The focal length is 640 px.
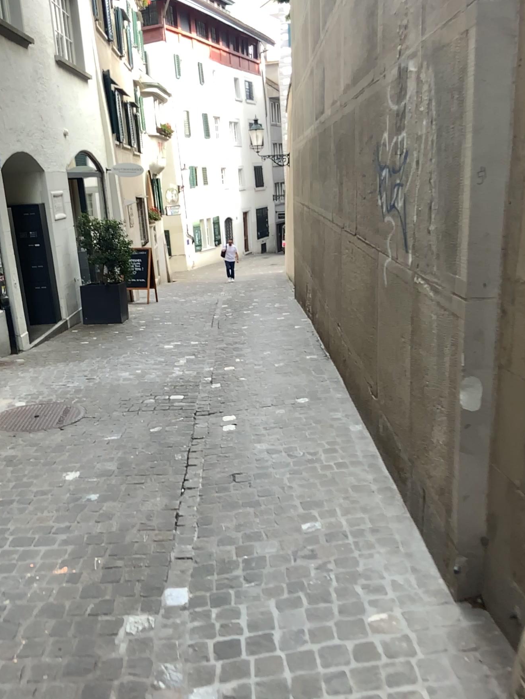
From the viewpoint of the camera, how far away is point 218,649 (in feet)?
7.27

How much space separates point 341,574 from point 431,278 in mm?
1233

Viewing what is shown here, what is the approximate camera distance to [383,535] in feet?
9.33

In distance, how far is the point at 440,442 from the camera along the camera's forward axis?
2319 millimetres

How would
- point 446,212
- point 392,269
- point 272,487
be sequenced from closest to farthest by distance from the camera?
point 446,212
point 392,269
point 272,487

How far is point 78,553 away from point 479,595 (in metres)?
1.72

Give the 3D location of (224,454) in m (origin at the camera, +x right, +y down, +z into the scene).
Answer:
(-0.23, 0.65, 3.94)

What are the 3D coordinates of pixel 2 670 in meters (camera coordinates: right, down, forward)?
(-0.87, 1.08, 2.14)

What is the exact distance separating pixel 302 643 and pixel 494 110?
1850mm

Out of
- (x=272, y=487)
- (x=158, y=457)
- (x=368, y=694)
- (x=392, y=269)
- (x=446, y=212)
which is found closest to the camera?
(x=368, y=694)

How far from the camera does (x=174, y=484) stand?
3.56 m

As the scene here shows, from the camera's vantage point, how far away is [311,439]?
4063 millimetres

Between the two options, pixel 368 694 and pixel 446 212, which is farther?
pixel 446 212

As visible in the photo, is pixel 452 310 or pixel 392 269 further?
pixel 392 269

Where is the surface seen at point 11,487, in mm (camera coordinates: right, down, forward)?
(-1422, 786, 3599)

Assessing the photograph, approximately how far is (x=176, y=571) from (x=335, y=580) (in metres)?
0.68

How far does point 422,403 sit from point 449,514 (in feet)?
1.69

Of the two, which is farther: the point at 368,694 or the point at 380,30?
the point at 380,30

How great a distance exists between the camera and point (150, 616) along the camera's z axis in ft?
7.94

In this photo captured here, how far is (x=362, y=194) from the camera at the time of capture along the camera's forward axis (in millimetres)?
3918

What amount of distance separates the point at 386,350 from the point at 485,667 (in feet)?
5.53

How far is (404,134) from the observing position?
9.09ft

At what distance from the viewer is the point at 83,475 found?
12.2 feet
